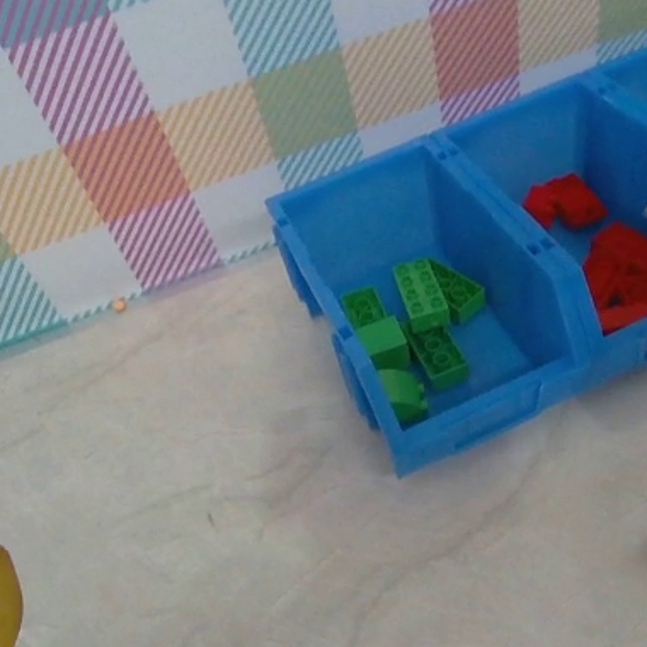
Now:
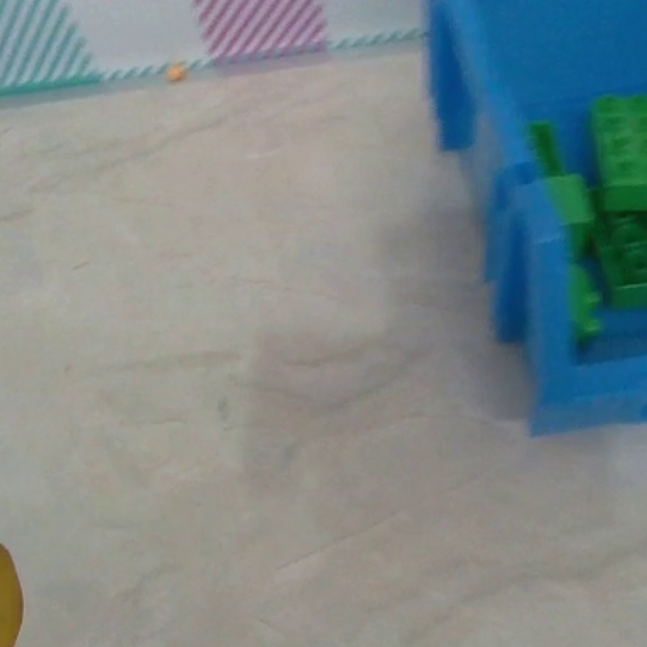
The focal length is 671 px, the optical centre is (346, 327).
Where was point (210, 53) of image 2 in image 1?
[142, 286]
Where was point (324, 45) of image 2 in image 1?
[220, 262]
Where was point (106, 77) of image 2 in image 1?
[70, 320]
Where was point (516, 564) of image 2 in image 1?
[411, 558]
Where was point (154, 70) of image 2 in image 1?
[103, 307]
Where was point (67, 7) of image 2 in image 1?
[36, 282]
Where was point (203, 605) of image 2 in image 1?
[227, 642]
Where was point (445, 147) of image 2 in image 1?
[313, 316]
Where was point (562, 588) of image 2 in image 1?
[440, 563]
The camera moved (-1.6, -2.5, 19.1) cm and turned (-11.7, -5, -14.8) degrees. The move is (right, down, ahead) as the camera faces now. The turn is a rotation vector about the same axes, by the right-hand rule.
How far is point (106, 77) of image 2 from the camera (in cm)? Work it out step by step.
Same point in image 1: (70, 320)
Lens distortion: small
Without the rotation = (70, 320) rotated by (11.7, 5, 14.8) degrees = (156, 121)
Disparity in x = 156 - 106 = 50 px
Pixels from centre = 156 - 346 = -190 px
Depth = (focal length * move right - pixels from centre * move ahead) / disparity = (671 * (-1.6) - (-190) * 19.1) / 50 = (-1073.6 - (-3629)) / 50 = 2555.4 / 50 = 51.1 cm
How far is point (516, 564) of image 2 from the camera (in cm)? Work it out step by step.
Same point in image 1: (411, 558)
Lens distortion: small
Without the rotation = (411, 558) rotated by (11.7, 5, 14.8) degrees = (424, 431)
Disparity in y = 431 - 564 = -133 px
Pixels from centre = 431 - 327 = 104 px
Depth = (focal length * move down - pixels from centre * move ahead) / disparity = (671 * (-2.5) - 104 * 19.1) / (-133) = (-1677.5 - 1986.4) / (-133) = -3663.9 / (-133) = 27.5 cm
